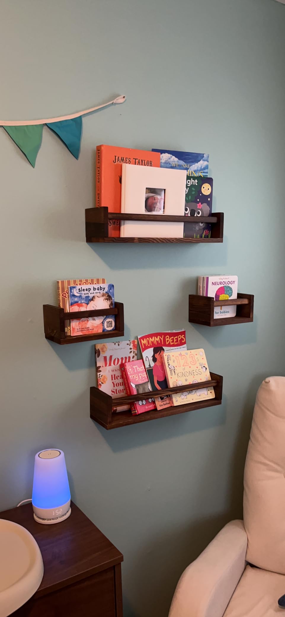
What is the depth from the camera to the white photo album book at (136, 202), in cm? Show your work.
Edges: (153, 167), (153, 238)
True span across the view ~ 23.2 cm
Span in the image = 238 - 167 = 71 px
Focal length ~ 460 px
Depth = focal length * true span / span in the image = 460 * 23.2 / 71 = 150.3 cm
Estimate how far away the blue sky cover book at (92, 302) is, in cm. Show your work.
Edges: (91, 284), (91, 334)
True span across the view ~ 15.6 cm
Span in the image = 334 - 284 = 50 px
Depth = focal length * true span / span in the image = 460 * 15.6 / 50 = 143.5 cm
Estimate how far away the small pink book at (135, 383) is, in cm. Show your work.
Edges: (130, 361), (144, 412)
True span across the view ~ 18.1 cm
Span in the image = sqrt((144 - 130)**2 + (412 - 361)**2) = 53 px
Depth = focal length * true span / span in the image = 460 * 18.1 / 53 = 157.1 cm
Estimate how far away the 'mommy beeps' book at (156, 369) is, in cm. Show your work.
Edges: (152, 333), (170, 406)
True span across the view ~ 27.7 cm
Span in the image = sqrt((170 - 152)**2 + (406 - 333)**2) = 75 px
Depth = focal length * true span / span in the image = 460 * 27.7 / 75 = 169.9 cm
